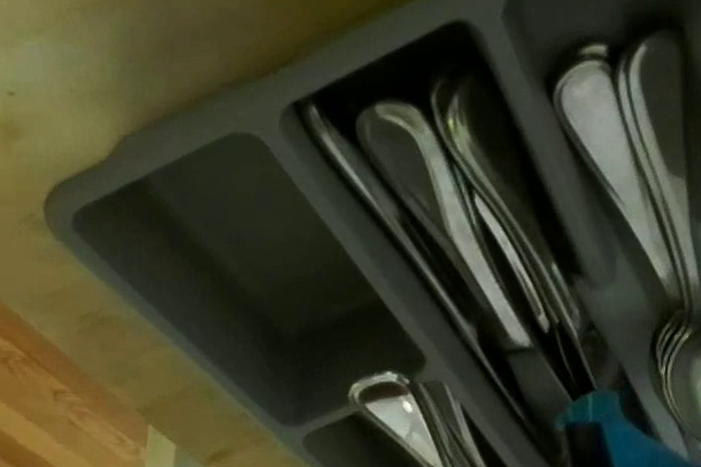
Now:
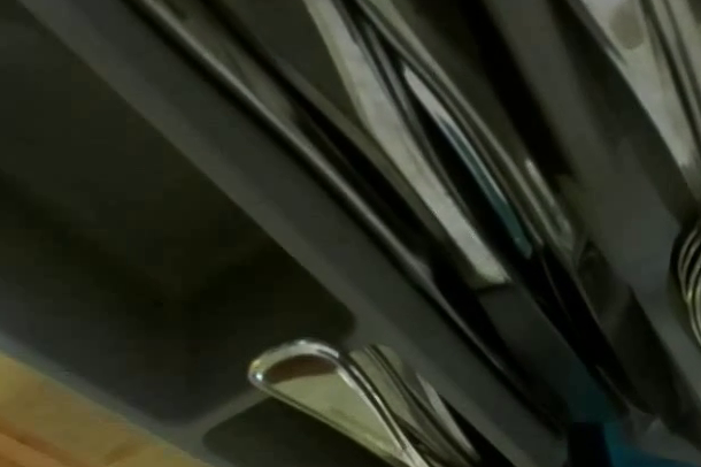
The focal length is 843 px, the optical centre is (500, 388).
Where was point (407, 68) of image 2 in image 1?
[477, 197]
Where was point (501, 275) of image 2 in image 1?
[526, 341]
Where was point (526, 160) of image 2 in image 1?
[552, 263]
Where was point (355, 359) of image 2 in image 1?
[420, 390]
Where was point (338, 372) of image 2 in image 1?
[408, 398]
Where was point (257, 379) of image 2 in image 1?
[355, 397]
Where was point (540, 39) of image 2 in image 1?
[568, 187]
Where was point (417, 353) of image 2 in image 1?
[464, 390]
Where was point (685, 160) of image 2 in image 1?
[663, 272]
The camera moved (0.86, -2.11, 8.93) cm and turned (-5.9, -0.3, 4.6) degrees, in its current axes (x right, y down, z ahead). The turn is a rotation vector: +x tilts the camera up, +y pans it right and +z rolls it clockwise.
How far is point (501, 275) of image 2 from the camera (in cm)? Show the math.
In image 1: (526, 341)
Lens distortion: small
With the camera's turn undone = (526, 341) rotated by (5.9, 0.3, -4.6) degrees = (523, 251)
Disparity in y = 251 - 275 = -24 px
Pixels from centre = 251 - 388 = -137 px
Depth = (focal length × move down - pixels from centre × move ahead) / disparity = (843 × (-2.11) - (-137) × 8.93) / (-24) = (-1778.73 - (-1223.41)) / (-24) = -555.32 / (-24) = 23.1 cm
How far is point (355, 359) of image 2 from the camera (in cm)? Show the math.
In image 1: (420, 390)
Lens distortion: small
With the camera's turn undone = (420, 390) rotated by (5.9, 0.3, -4.6) degrees = (421, 309)
Disparity in x = 421 - 355 = 66 px
Pixels from centre = 421 - 500 = -79 px
Depth = (focal length × move right - pixels from centre × move ahead) / disparity = (843 × 0.86 - (-79) × 8.93) / 66 = (724.98 - (-705.47)) / 66 = 1430.45 / 66 = 21.7 cm
